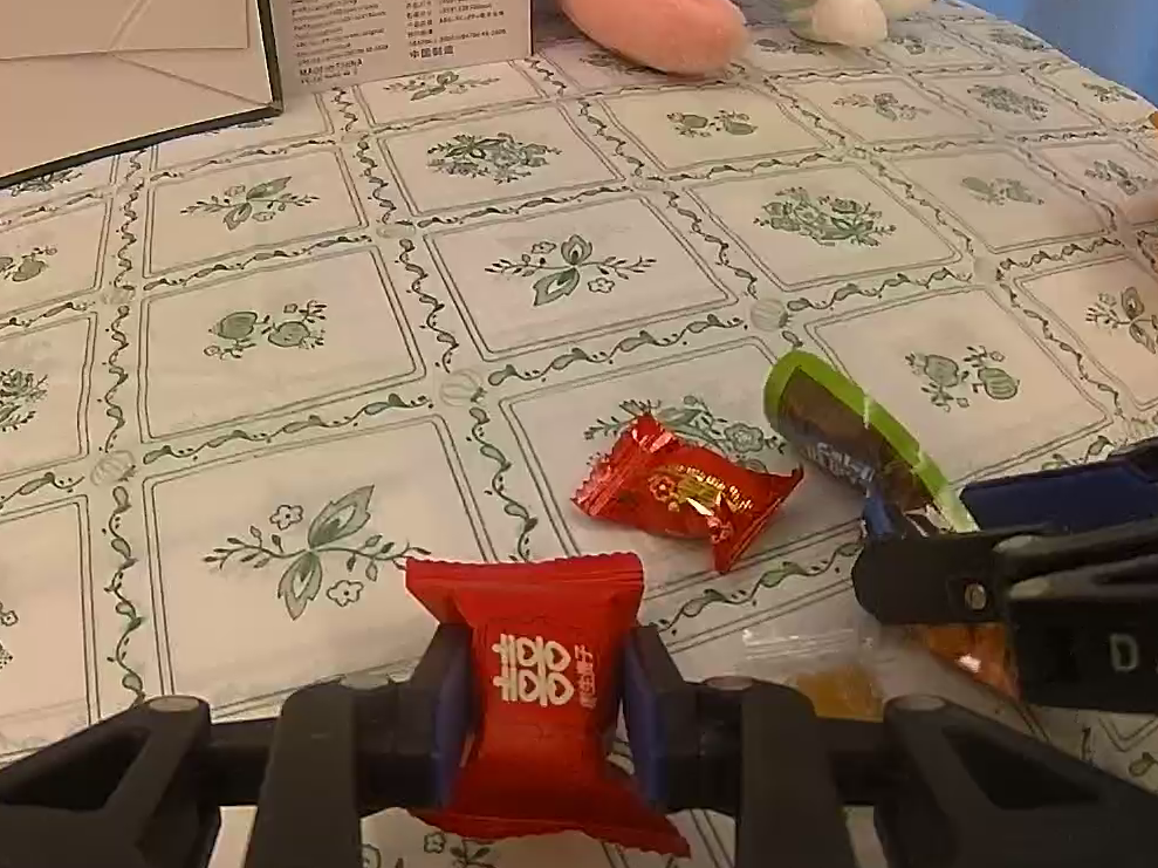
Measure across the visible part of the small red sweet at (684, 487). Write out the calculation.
Actual size ≈ 4.3 cm
Edge pixels: (605, 453), (765, 523)
Size in the image = sqrt((765 - 605)^2 + (523 - 453)^2) = 175 px
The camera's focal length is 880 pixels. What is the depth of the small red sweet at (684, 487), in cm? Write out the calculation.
Depth = focal length * actual size / size in the image = 880 * 4.3 / 175 = 21.6 cm
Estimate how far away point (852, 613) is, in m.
0.194
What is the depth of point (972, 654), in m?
0.170
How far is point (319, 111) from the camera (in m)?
0.376
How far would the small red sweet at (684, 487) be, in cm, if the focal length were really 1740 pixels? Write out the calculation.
Depth = focal length * actual size / size in the image = 1740 * 4.3 / 175 = 42.8 cm
